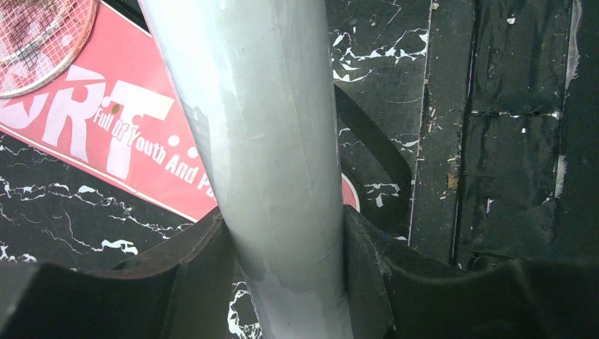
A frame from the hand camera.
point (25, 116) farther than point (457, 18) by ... 12 centimetres
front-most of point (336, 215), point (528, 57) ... point (336, 215)
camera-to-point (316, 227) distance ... 11 centimetres
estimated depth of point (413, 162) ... 26 centimetres
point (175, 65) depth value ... 9 centimetres
